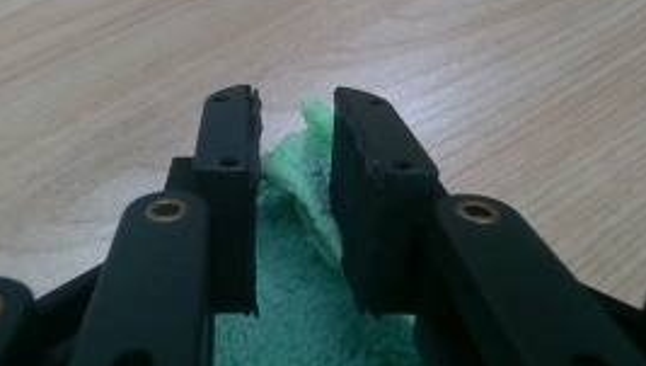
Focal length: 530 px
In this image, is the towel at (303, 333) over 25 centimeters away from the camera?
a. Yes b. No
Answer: b.
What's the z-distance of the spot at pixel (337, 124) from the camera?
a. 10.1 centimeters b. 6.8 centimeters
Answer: a.
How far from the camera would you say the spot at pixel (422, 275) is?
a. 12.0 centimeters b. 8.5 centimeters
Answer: b.
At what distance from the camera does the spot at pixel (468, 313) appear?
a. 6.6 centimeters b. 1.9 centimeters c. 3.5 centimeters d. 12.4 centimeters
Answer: a.
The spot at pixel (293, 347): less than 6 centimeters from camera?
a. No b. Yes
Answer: a.
